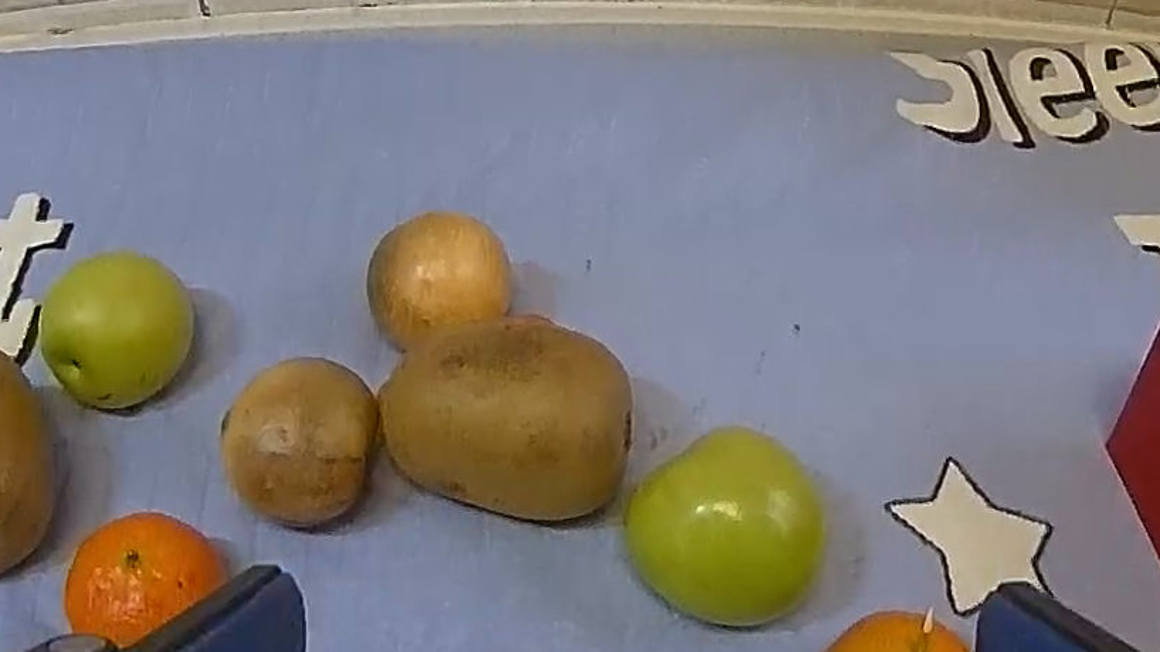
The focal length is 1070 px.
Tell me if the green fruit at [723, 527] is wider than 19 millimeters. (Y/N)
Y.

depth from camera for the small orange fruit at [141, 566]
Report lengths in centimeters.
22.6 centimeters.

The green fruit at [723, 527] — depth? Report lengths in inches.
9.8 inches.

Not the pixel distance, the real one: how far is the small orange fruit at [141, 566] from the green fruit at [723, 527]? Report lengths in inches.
5.5 inches.

